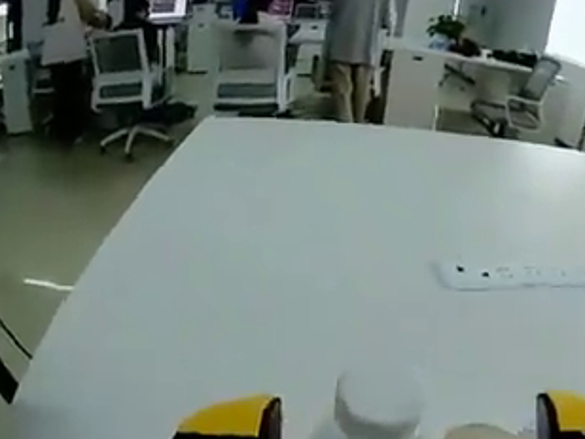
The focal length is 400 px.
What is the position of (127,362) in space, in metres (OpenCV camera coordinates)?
(-0.167, 0.131, 0.346)

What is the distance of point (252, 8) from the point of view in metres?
2.44

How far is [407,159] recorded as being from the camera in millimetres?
765

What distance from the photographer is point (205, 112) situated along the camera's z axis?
3.55m

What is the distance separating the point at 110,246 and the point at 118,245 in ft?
0.04

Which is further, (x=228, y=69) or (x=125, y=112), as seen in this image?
(x=125, y=112)

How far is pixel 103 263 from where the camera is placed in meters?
0.47

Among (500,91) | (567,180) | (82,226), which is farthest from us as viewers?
(500,91)

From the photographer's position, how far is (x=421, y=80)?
2961mm

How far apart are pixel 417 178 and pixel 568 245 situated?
293mm

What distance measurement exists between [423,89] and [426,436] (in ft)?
10.30

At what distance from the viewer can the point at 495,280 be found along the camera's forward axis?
0.44m

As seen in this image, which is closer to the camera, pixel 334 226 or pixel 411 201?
pixel 334 226

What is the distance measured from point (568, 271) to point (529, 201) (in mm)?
214

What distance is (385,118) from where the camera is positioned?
3111 millimetres

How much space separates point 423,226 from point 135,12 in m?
2.70

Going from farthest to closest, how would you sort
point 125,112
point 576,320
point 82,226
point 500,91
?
point 500,91 > point 125,112 > point 82,226 > point 576,320

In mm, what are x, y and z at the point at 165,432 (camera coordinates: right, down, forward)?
(-116, 168, 285)

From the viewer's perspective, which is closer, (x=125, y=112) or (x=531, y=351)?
(x=531, y=351)

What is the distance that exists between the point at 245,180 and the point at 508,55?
10.999 ft

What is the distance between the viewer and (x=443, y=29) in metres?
3.14

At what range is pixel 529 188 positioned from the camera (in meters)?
0.68

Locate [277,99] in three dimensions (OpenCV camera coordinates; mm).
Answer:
(-119, -740, 2426)
